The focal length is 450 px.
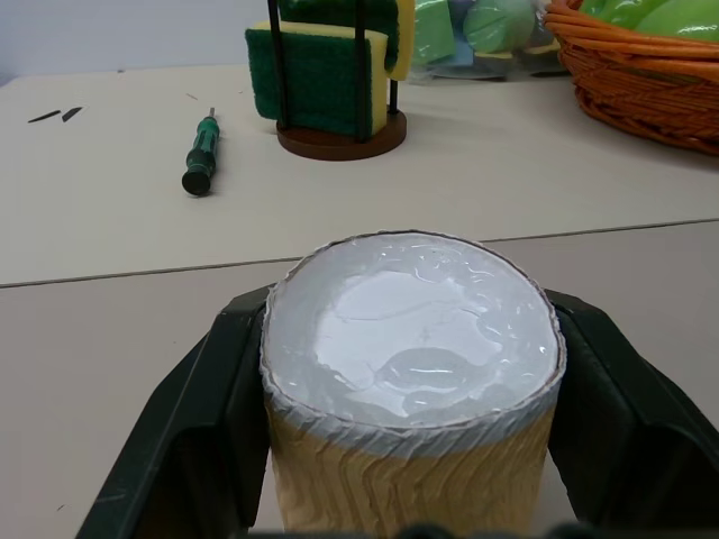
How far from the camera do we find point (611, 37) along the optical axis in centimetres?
26.9

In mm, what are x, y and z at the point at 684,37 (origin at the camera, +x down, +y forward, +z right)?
(-142, 263, 198)

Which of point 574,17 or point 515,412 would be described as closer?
point 515,412

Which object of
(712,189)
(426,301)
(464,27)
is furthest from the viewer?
(464,27)

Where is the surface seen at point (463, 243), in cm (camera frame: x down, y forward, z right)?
(-0.6, 8.7, 2.1)

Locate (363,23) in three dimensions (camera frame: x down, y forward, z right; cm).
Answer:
(-15.1, 26.4, 0.3)

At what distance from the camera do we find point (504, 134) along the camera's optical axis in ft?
1.09

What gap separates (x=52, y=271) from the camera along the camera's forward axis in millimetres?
215

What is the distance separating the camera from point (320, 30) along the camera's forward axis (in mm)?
285

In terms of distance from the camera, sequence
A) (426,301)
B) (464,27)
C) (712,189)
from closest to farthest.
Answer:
(426,301) < (712,189) < (464,27)

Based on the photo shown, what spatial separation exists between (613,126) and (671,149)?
0.149ft

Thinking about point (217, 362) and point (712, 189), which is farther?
point (712, 189)

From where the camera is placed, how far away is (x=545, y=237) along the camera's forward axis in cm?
22.6

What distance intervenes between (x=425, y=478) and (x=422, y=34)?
0.42m

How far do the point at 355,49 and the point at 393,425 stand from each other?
0.27m

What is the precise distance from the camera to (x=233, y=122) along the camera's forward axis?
1.187 feet

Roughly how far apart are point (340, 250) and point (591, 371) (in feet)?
0.16

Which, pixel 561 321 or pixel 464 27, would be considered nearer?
pixel 561 321

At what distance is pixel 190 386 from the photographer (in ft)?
0.21

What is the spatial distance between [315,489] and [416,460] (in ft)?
0.06

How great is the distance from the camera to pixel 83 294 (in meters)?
0.20

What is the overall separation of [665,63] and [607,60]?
0.04 m

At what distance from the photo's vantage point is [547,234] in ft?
0.75
